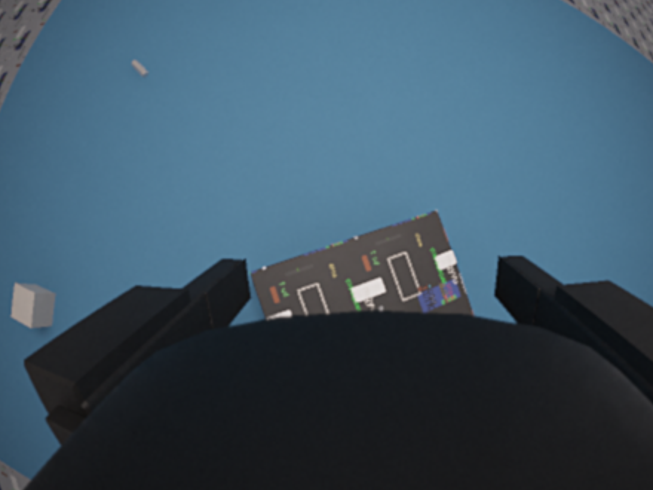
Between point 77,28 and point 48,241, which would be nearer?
point 48,241

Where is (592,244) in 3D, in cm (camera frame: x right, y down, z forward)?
(32.9, 0.2, 31.2)

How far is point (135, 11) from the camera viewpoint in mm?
303

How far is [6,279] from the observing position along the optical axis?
24.9 cm

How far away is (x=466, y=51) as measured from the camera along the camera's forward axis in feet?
1.09

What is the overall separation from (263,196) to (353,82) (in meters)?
0.15

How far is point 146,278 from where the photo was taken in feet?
0.88

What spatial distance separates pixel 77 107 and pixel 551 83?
0.61 metres

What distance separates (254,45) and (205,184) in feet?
0.54

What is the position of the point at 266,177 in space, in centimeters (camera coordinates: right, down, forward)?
(-5.5, -6.0, 28.9)

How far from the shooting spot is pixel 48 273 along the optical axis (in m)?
0.26

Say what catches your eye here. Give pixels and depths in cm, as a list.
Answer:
- block [33, 305]: 22.0 cm

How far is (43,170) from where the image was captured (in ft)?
0.88

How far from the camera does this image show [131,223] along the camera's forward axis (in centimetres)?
27.2

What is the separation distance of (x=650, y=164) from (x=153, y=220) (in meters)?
0.72

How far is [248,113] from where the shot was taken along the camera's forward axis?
0.970ft
